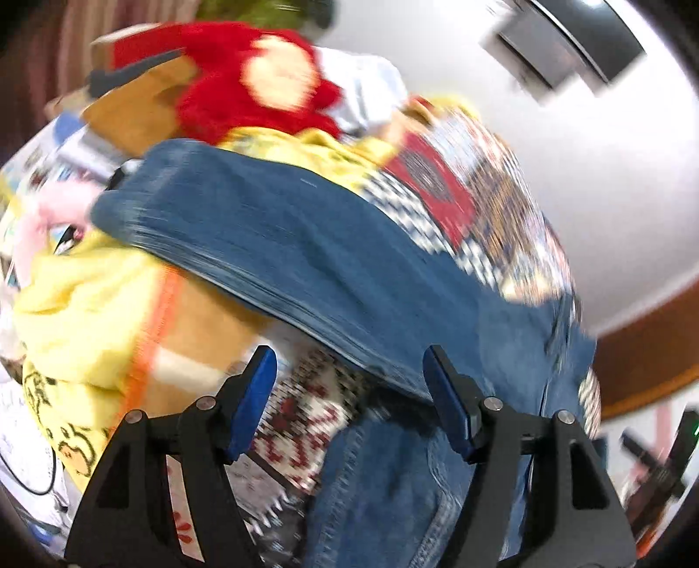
In camera coordinates, point column 408, row 466 has a depth of 17.4 centimetres.
Between point column 238, row 62 and point column 143, row 164, the greater distance from the camera belongs to point column 238, row 62.
A straight line from point column 565, row 241 to point column 461, row 275 would be 166.8 centimetres long.
Point column 461, row 275 has a depth from the camera of 29.0 centimetres.
Of point column 565, row 241 and point column 199, row 407, the more distant from the viewpoint is point column 565, row 241.
